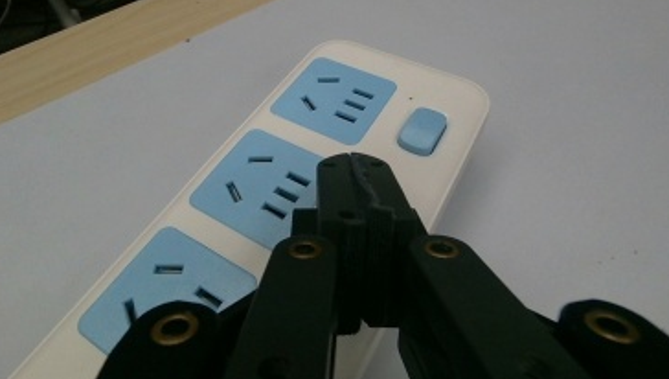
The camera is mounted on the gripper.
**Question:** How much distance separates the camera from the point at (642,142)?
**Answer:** approx. 16.5 cm

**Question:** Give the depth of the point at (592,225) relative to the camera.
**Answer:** approx. 14.4 cm

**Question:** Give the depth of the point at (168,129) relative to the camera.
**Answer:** approx. 17.5 cm

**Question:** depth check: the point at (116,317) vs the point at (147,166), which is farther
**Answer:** the point at (147,166)

